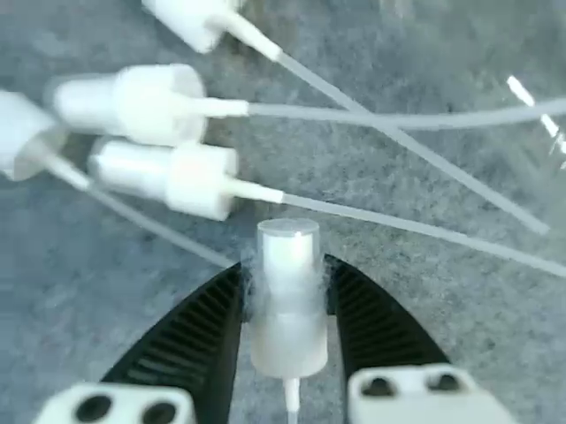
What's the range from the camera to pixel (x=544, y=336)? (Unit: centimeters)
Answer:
about 15.2 cm
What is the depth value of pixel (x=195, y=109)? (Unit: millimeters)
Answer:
about 110 mm
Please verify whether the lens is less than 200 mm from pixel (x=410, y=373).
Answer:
yes
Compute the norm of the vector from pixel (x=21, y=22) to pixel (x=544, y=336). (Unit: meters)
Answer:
about 0.209 m
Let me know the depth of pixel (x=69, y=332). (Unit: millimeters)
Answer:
about 163 mm
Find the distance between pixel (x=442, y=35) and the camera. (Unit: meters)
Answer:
about 0.115 m
